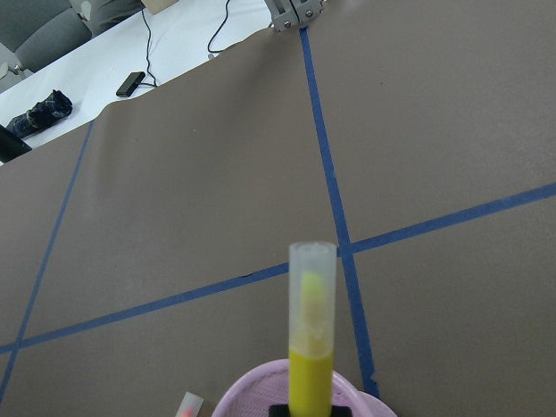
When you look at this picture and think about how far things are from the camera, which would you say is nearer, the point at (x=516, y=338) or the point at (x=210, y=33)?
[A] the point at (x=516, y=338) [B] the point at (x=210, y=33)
A
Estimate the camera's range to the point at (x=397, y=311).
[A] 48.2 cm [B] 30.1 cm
B
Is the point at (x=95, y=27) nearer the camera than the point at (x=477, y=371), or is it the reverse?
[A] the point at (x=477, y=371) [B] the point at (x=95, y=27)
A
